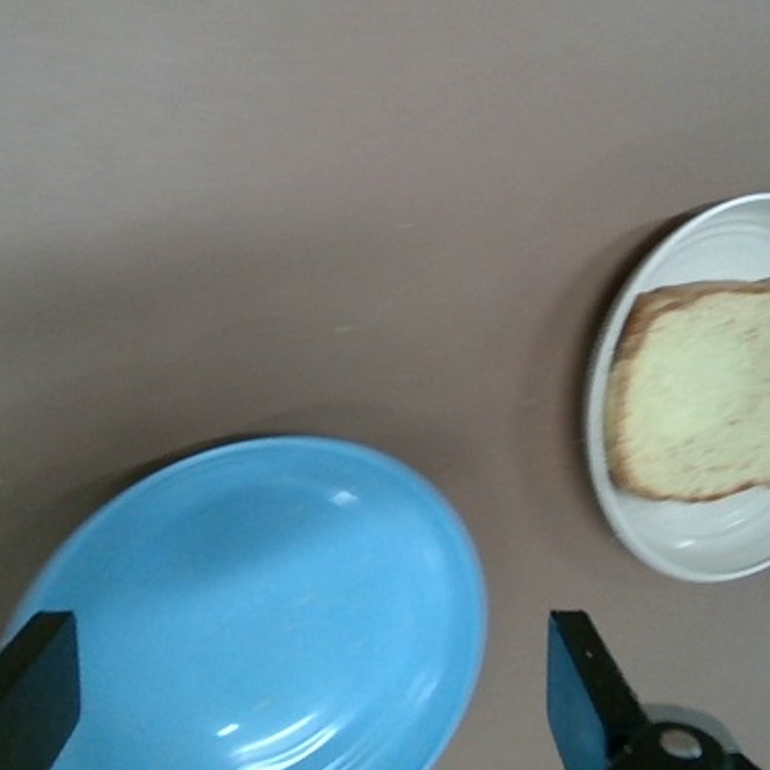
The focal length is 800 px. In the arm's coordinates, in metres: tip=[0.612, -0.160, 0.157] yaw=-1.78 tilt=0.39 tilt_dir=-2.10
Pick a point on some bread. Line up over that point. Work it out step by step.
Bread: at (717, 374)
Spot straight below the gripper: (186, 403)
Error right in the image ≈ 0.256 m
Error up in the image ≈ -0.013 m (as if seen from straight overhead; perspective puts the point's pixel above the landing spot)
Image right, in the arm's axes = (cos(yaw), sin(yaw)) = (cos(-1.78), sin(-1.78)) = (-0.208, -0.978)
Image up, in the arm's axes = (-sin(yaw), cos(yaw)) = (0.978, -0.208)
Move = error right × image right + error up × image up = 0.256 × (-0.208, -0.978) + (-0.013) × (0.978, -0.208) = (-0.066, -0.248) m
New position = tip + move = (0.612, -0.160) + (-0.066, -0.248) = (0.546, -0.408) m
Distance to move = √((-0.066)² + (-0.248)²) = 0.257 m
Lined up before the move (within 0.02 m)? 0.257 ≥ 0.02, so no
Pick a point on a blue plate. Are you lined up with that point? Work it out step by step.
Blue plate: at (280, 604)
Spot straight below the gripper: (186, 403)
Error right in the image ≈ 0.032 m
Error up in the image ≈ -0.093 m
Image right, in the arm's axes = (cos(yaw), sin(yaw)) = (cos(-1.78), sin(-1.78)) = (-0.208, -0.978)
Image up, in the arm's axes = (-sin(yaw), cos(yaw)) = (0.978, -0.208)
Move = error right × image right + error up × image up = 0.032 × (-0.208, -0.978) + (-0.093) × (0.978, -0.208) = (-0.098, -0.012) m
New position = tip + move = (0.612, -0.160) + (-0.098, -0.012) = (0.514, -0.172) m
Distance to move = √((-0.098)² + (-0.012)²) = 0.099 m
Lined up (within 0.02 m)? 0.099 ≥ 0.02, so no
